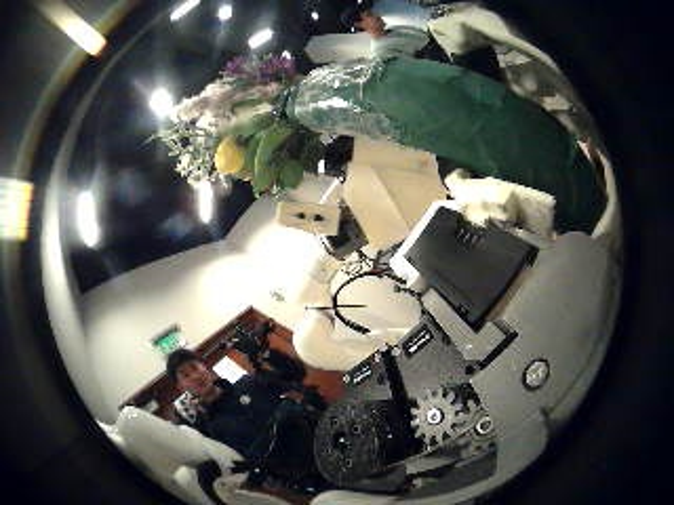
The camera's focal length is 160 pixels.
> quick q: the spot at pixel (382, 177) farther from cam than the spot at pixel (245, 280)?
no
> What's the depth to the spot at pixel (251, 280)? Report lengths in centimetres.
202 cm
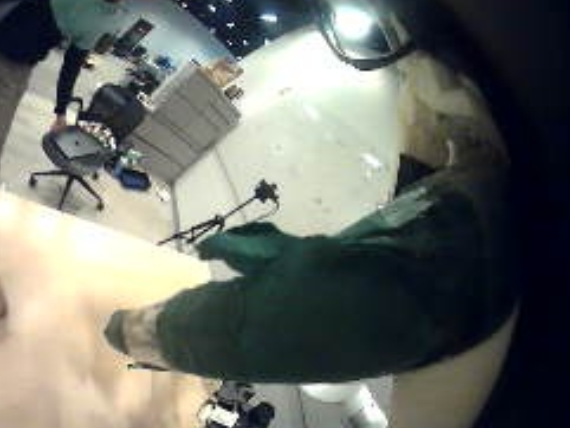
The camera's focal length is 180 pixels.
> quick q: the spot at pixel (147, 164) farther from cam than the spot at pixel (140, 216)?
yes
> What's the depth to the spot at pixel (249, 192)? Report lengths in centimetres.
161 cm
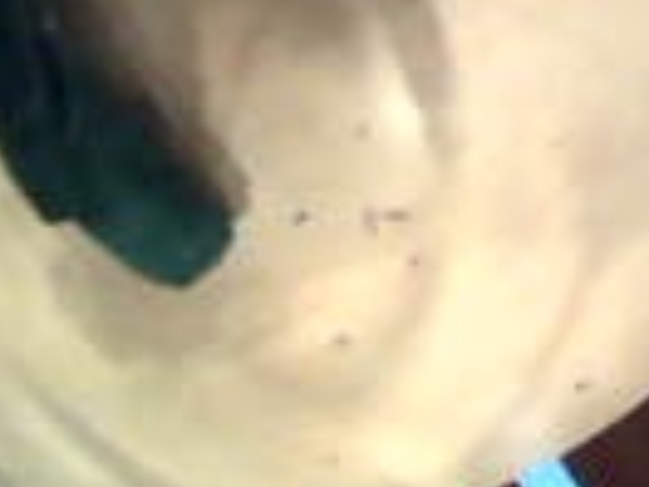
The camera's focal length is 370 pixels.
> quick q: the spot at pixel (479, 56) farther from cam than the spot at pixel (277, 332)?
no
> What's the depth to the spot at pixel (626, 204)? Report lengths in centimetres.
13 cm
